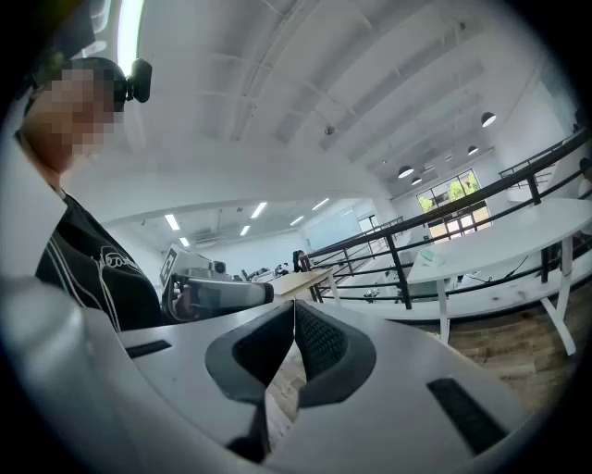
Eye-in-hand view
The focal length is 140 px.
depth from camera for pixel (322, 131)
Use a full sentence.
From where the picture was taken, pixel (322, 131) is about 316.7 cm away.
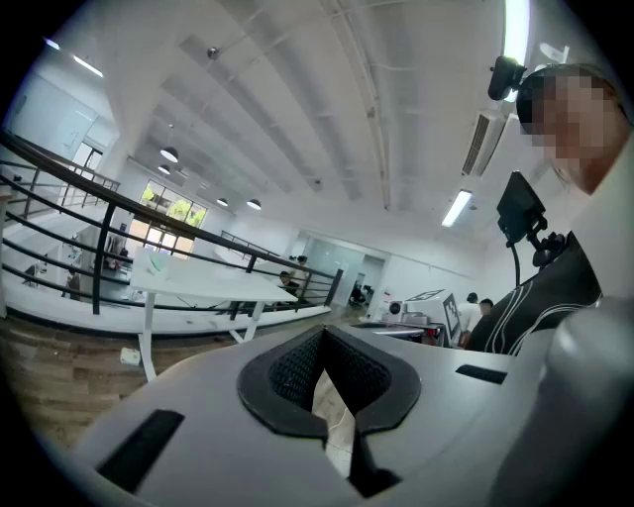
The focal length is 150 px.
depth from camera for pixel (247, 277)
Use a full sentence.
From where the picture was taken, pixel (247, 277) is about 140.0 cm away.
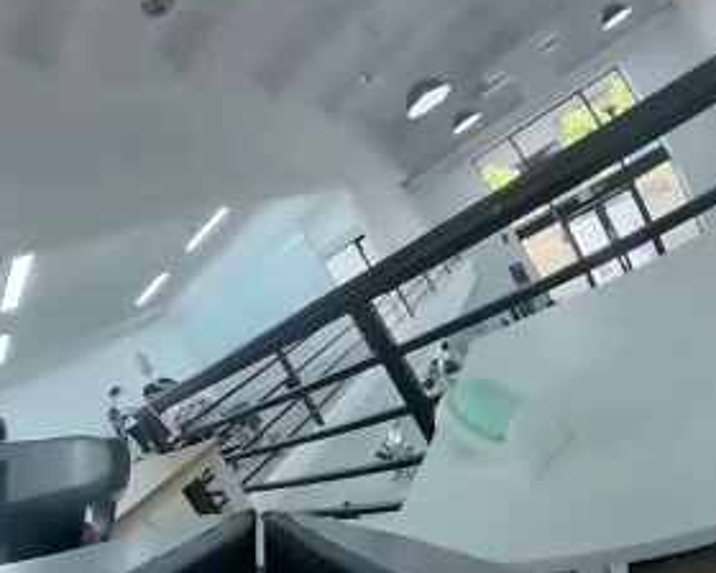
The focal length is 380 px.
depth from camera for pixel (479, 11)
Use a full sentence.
From where the picture was taken, pixel (479, 11) is about 487.6 cm away.
